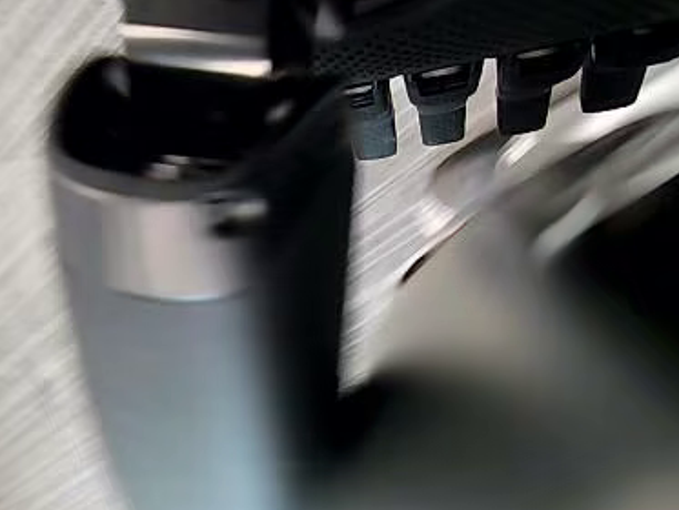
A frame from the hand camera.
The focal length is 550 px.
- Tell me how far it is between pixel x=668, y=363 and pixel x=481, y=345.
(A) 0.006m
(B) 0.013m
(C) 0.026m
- (C)
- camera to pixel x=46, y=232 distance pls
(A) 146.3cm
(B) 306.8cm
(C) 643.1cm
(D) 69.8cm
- (D)
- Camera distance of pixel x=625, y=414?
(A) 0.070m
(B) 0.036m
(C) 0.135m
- (A)
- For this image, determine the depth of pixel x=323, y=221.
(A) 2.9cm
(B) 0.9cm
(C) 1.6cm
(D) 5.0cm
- (D)
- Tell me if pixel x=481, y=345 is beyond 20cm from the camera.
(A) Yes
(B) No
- (B)
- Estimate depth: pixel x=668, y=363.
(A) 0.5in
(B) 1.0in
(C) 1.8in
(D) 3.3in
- (D)
